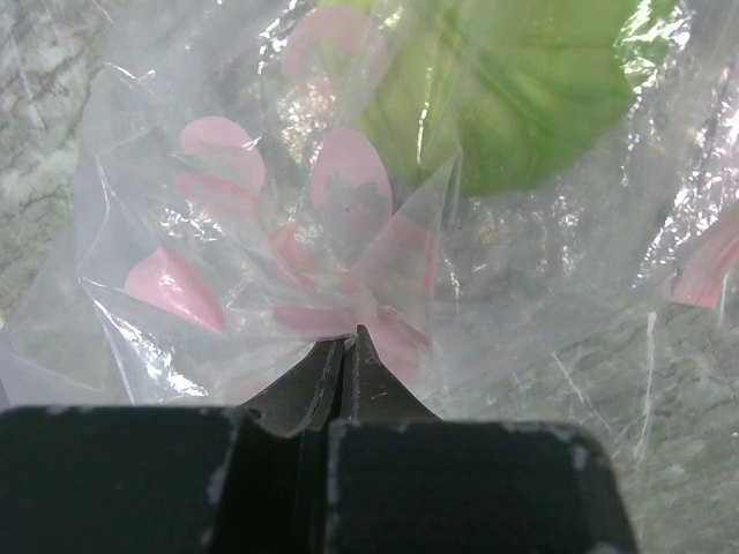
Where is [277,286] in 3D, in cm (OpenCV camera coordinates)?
(-4.5, 0.3, 22.4)

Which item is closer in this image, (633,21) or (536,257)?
(633,21)

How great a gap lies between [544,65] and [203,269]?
182 mm

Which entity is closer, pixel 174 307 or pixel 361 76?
pixel 361 76

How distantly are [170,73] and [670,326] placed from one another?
0.259 metres

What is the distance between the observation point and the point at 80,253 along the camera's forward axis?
239mm

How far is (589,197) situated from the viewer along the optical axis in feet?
0.638

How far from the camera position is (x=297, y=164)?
207mm

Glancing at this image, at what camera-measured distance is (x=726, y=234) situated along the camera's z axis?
0.193m

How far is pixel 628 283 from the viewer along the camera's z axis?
20.7 centimetres

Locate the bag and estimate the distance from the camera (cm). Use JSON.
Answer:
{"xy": [346, 266], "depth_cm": 21.6}

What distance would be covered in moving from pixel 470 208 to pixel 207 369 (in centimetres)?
16.7

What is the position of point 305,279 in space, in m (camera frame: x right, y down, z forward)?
(-0.030, 0.000, 0.217)

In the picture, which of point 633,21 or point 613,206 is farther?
point 613,206

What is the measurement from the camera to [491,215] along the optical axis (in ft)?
0.670

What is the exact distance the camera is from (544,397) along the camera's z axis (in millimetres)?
239

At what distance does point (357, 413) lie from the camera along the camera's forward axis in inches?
3.04

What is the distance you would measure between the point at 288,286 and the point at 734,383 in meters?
0.227
